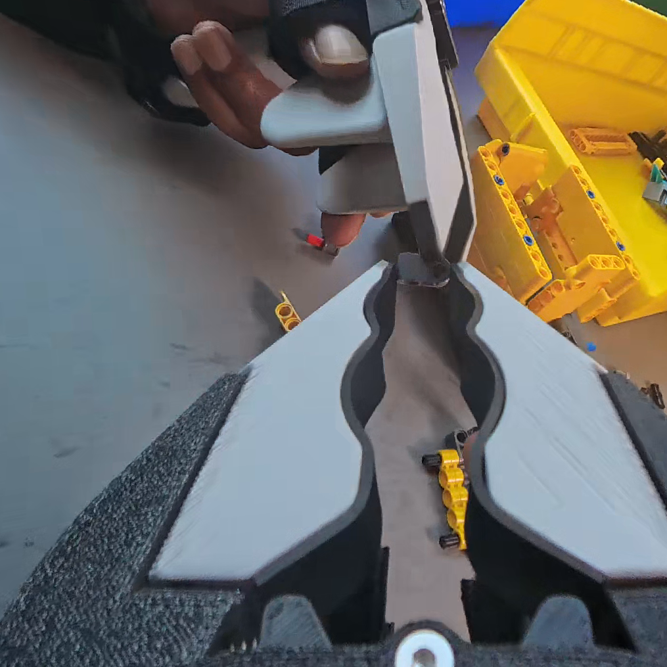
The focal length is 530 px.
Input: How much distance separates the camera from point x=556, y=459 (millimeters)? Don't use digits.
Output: seventy-three millimetres
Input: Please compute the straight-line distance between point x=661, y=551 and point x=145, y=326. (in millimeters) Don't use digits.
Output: one hundred eighty-seven millimetres
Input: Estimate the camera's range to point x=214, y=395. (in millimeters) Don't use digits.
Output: ninety-six millimetres
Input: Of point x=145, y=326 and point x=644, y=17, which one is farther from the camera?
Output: point x=644, y=17
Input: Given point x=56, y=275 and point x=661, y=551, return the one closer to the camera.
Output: point x=661, y=551
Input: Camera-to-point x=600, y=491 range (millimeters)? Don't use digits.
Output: sixty-eight millimetres
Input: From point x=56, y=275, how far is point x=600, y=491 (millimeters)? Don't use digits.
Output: one hundred ninety-seven millimetres
